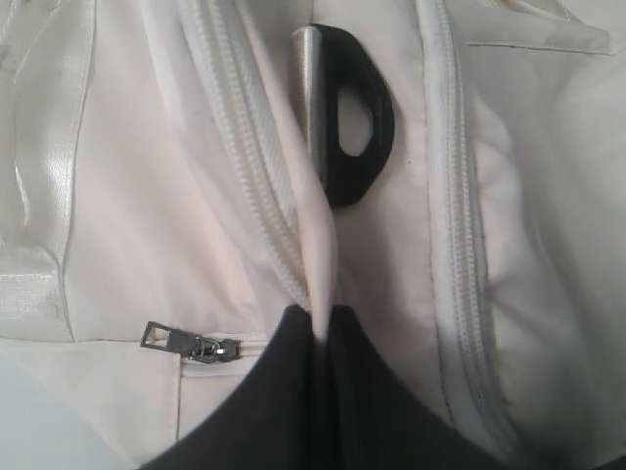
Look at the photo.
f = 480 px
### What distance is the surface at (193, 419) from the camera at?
0.201m

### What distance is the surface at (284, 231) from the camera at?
0.114m

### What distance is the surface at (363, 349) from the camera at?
0.093m

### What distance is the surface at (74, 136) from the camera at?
0.217m

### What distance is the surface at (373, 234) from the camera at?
0.138m

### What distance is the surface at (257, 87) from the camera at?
0.112m

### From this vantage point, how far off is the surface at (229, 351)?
0.198m

